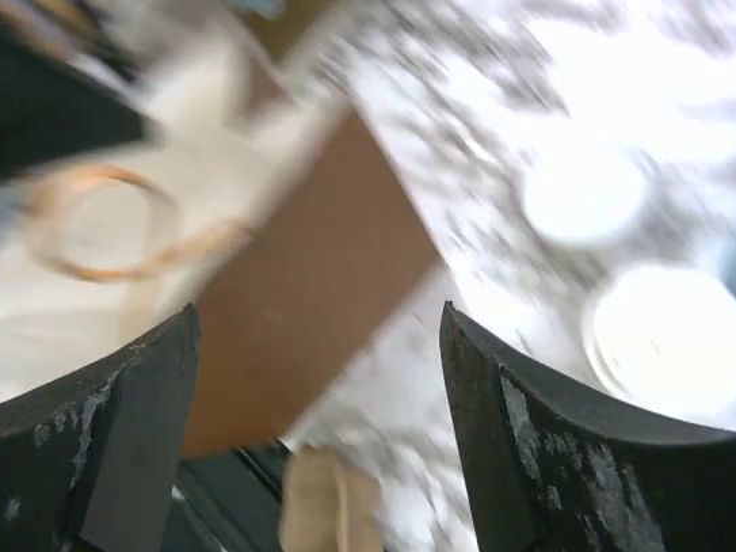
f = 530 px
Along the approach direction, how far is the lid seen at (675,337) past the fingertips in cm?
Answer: 7.5 centimeters
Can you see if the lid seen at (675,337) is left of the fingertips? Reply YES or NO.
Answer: NO
